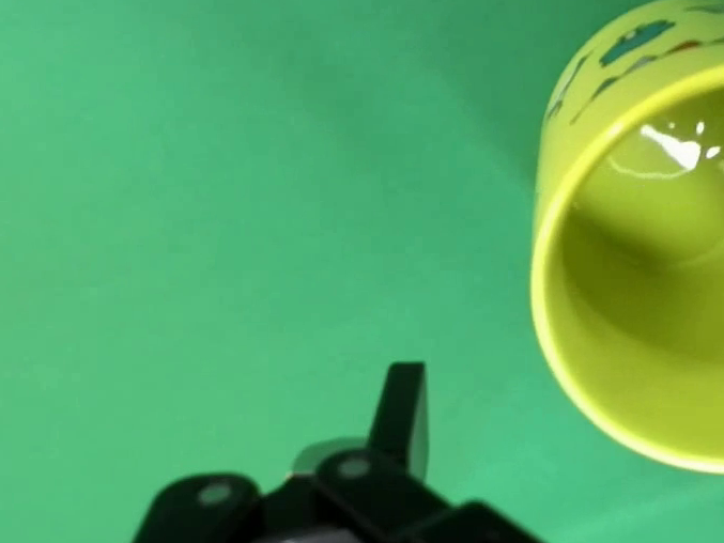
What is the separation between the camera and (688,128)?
8.40 inches

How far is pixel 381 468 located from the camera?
115 mm

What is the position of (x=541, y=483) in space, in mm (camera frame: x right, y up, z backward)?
(67, -79, -284)

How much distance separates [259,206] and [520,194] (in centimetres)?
8.3

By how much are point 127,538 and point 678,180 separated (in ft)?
0.855

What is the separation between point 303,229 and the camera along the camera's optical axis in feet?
0.847

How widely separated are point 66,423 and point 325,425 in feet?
0.325

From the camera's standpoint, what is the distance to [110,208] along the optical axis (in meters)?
0.270

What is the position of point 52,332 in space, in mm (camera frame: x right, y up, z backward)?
(-106, -22, -298)

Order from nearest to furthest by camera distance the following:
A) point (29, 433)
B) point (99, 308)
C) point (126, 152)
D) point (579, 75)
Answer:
point (579, 75) → point (126, 152) → point (99, 308) → point (29, 433)

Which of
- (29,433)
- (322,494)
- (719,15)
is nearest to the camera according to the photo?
(322,494)

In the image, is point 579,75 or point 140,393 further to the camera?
point 140,393

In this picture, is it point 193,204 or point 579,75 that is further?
point 193,204

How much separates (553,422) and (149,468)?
0.516 ft

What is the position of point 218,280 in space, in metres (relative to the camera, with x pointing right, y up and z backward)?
(-0.047, -0.003, -0.274)

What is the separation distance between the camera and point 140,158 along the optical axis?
10.21 inches

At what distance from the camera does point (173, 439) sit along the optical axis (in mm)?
310

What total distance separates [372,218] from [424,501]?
0.154 metres

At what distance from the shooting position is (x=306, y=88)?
23.7 centimetres

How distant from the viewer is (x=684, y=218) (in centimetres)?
22.3

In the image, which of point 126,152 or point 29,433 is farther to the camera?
point 29,433

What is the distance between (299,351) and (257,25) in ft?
0.355

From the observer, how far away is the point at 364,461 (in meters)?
0.117
